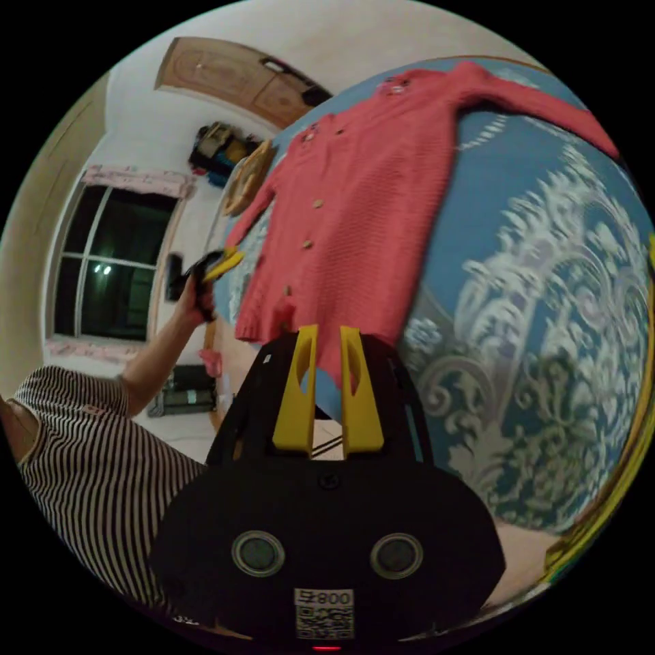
What's the camera depth reading for point 432,416?
=> About 16.4 centimeters.
Point 392,278 is how far from point 458,195?
=> About 13.2 centimeters.
Let me know the depth of point 458,195.
=> About 15.1 centimeters.
Estimate how far from the lens point 473,298 is.
=> About 14.7 centimeters.
What's the 3D distance point 473,298 to point 423,217?
=> About 10.6 centimeters.
How far away from the viewer does point 423,217 sit?
=> About 17.5 centimeters.
Could you tell me how far apart point 378,245 and point 432,416 really are?
=> About 20.2 centimeters.
please estimate depth for point 392,278
=> About 20.1 centimeters.
